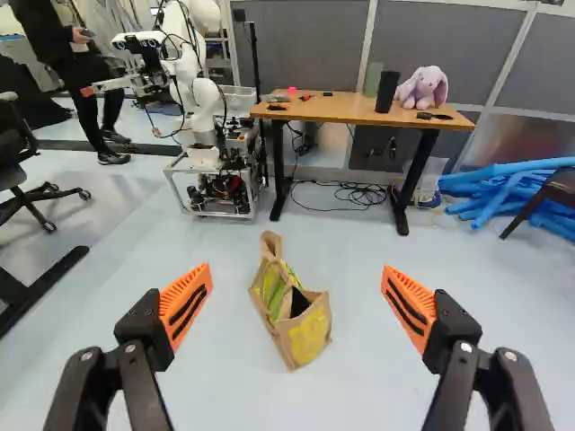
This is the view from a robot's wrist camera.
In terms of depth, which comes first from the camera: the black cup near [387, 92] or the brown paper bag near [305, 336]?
brown paper bag

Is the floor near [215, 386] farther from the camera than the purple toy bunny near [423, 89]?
No.

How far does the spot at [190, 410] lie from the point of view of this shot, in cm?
75.2

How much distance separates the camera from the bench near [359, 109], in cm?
109.2

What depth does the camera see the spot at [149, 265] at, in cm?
122.4

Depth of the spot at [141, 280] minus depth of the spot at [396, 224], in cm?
-32.4

